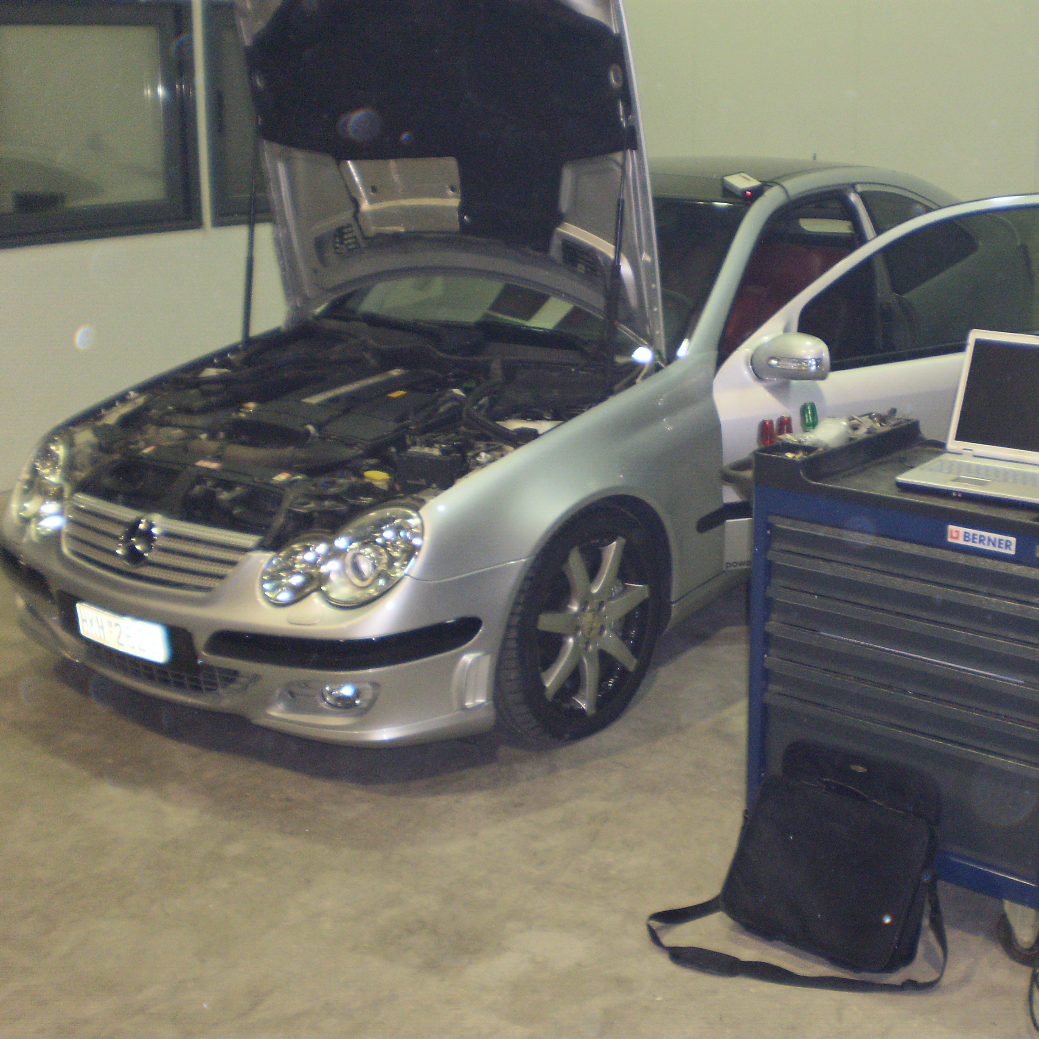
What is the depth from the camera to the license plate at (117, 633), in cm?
345.4
